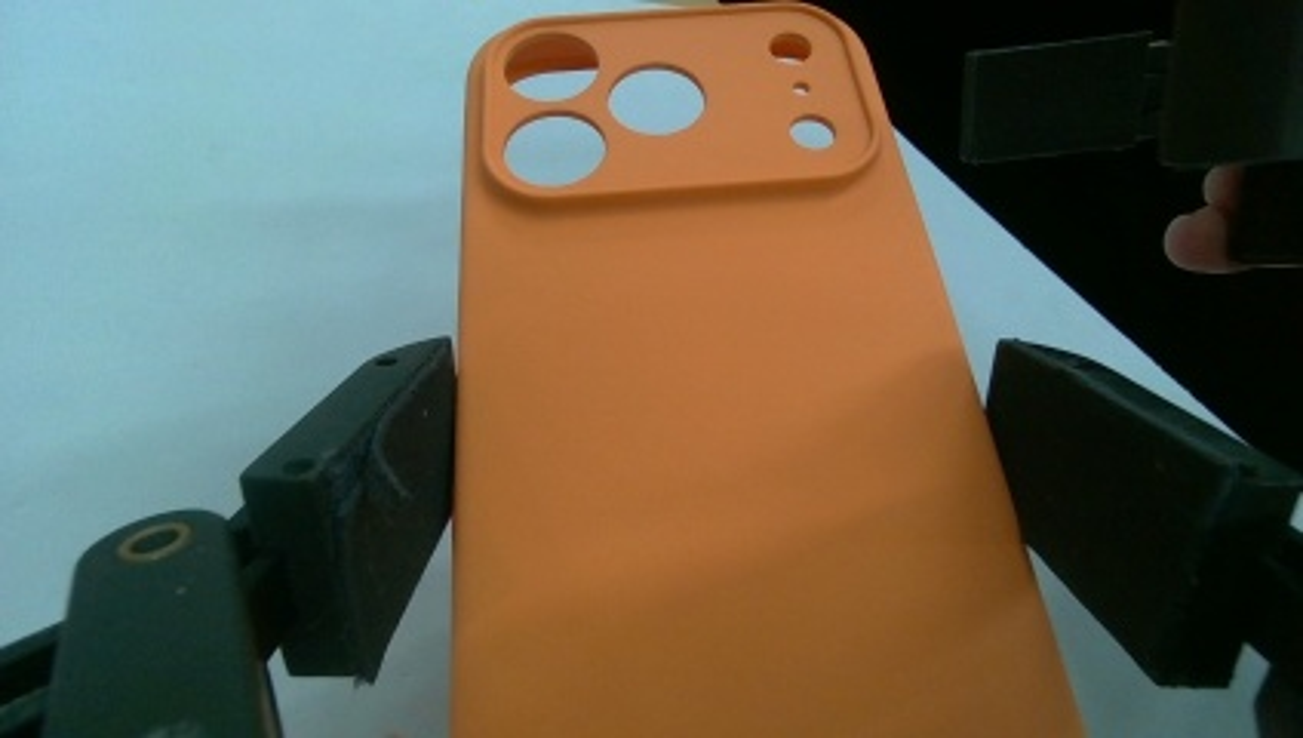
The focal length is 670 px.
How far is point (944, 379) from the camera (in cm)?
8.5
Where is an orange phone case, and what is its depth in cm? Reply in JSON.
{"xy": [745, 570], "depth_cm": 7.6}
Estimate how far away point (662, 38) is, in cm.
10.8
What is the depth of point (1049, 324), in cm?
35.6
